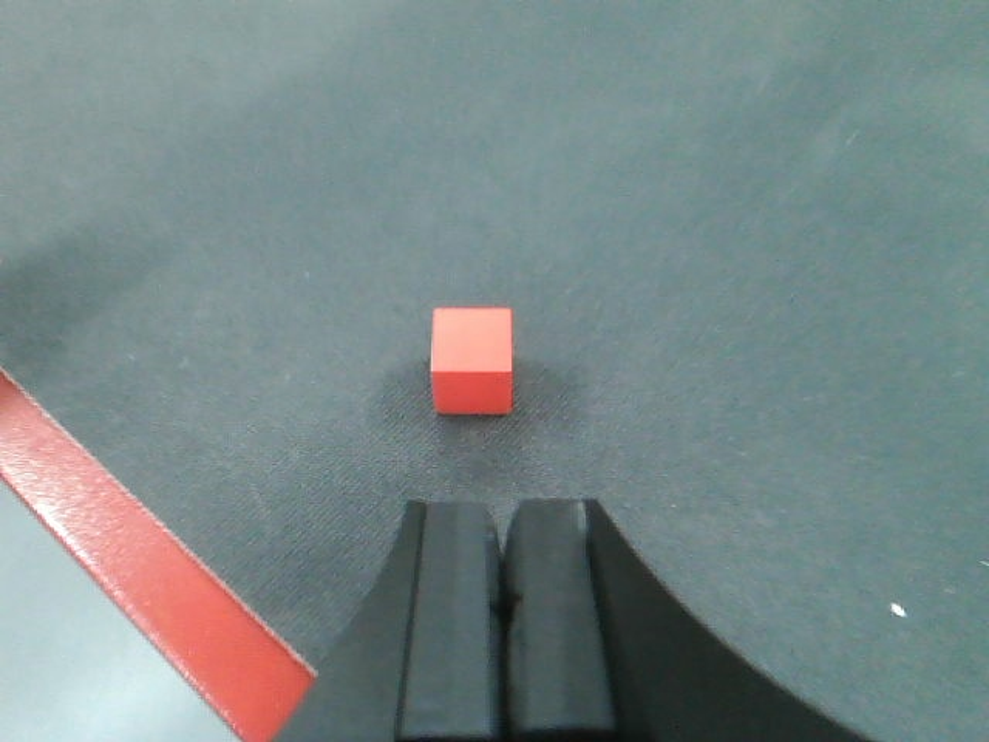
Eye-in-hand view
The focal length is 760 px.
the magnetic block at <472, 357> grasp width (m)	0.03
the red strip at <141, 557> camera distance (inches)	12
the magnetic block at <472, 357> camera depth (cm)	33
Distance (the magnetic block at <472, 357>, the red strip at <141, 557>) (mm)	155
